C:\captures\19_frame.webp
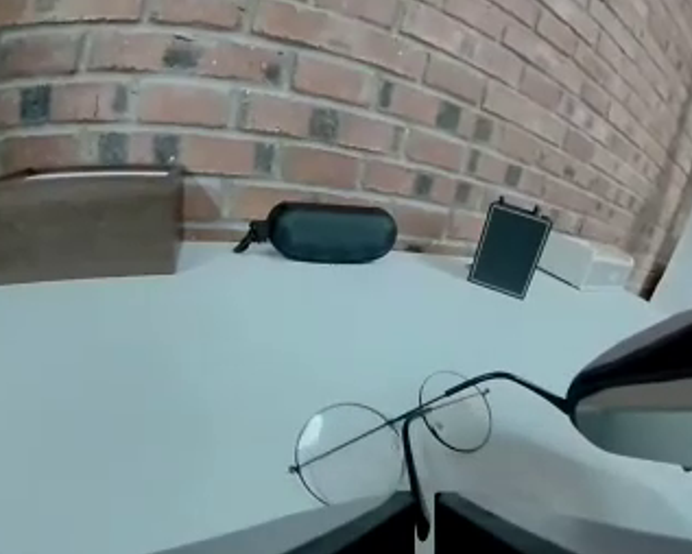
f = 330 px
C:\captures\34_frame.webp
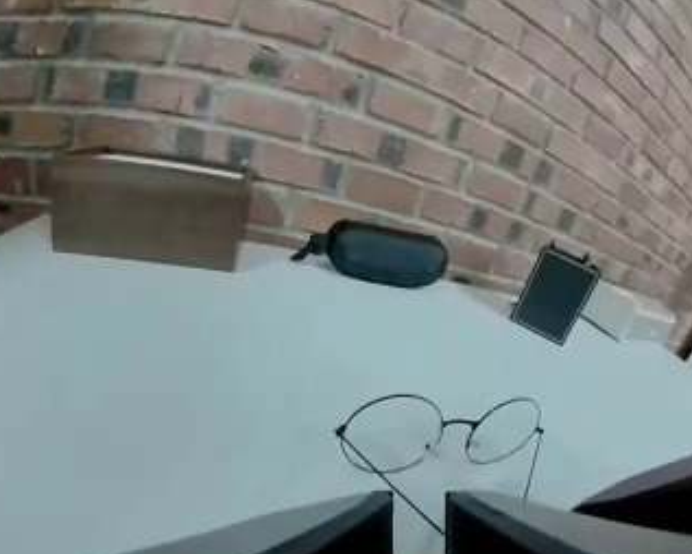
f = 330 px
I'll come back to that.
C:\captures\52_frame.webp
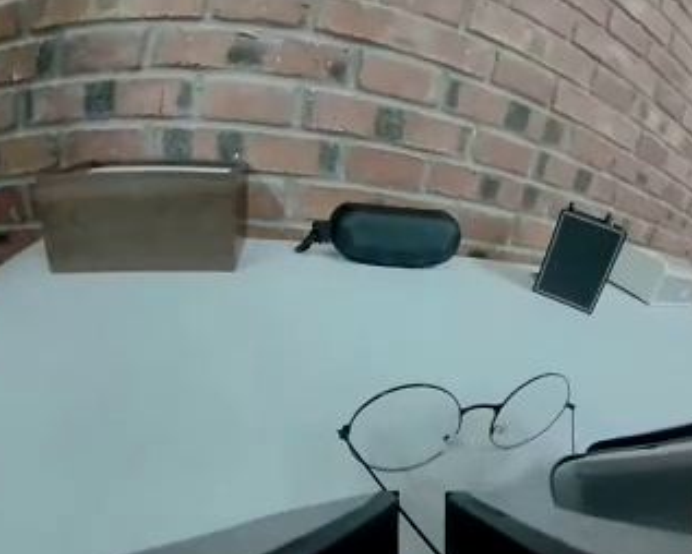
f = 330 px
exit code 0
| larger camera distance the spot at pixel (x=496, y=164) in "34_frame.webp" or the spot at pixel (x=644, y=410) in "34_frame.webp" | The spot at pixel (x=496, y=164) in "34_frame.webp". |
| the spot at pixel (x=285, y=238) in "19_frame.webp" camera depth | 391 mm. |
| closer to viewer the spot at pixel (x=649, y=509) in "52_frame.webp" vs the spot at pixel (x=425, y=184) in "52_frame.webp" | The spot at pixel (x=649, y=509) in "52_frame.webp". |
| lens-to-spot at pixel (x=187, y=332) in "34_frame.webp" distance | 246 mm. |
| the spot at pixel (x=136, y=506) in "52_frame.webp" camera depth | 119 mm. |
